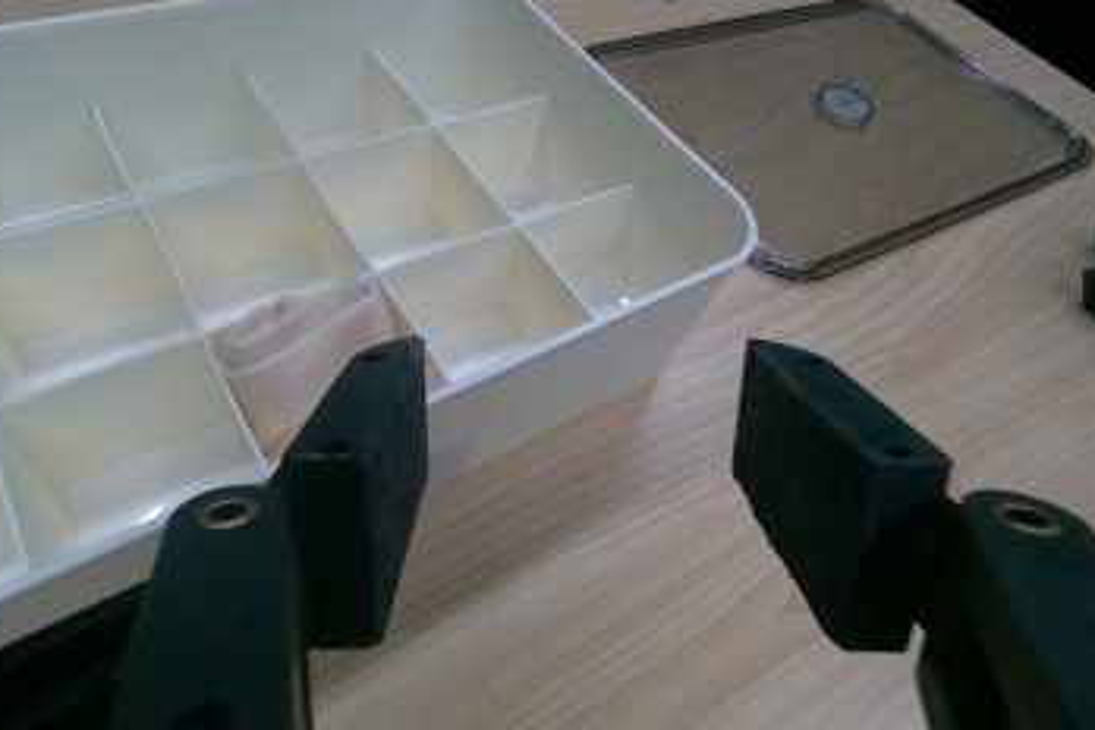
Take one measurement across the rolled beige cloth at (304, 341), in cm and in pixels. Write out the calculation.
True size ≈ 5.5 cm
Edges: (239, 404), (371, 278)
Apparent size = √((371 - 239)² + (404 - 278)²) = 182 px
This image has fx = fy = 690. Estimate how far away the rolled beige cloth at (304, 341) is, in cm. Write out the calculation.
Distance = focal length × true size / apparent size = 690 × 5.5 / 182 = 20.9 cm
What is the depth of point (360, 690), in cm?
20.1
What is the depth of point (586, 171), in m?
0.298
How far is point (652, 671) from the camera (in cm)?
21.7
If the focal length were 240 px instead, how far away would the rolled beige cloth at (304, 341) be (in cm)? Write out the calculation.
Distance = focal length × true size / apparent size = 240 × 5.5 / 182 = 7.3 cm
